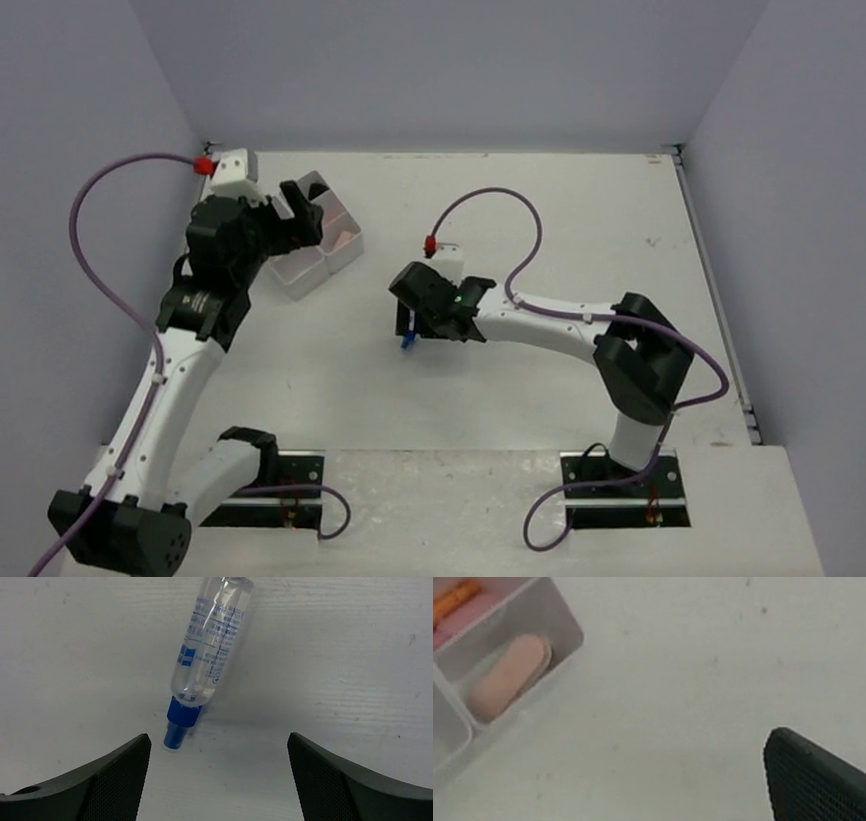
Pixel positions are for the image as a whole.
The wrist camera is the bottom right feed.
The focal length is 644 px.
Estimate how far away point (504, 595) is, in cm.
44.2
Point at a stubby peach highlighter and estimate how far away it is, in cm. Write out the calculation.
Location: (507, 675)
Endpoints: (496, 662), (525, 691)
Apparent span = sqrt((525 - 496)^2 + (691 - 662)^2) = 41 px
Actual span: about 2.6 cm
Depth = focal length * actual span / apparent span = 644 * 2.6 / 41 = 40.8 cm
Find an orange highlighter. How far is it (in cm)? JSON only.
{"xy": [445, 604], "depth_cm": 43.1}
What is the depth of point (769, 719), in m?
0.503
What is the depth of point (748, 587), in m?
0.546
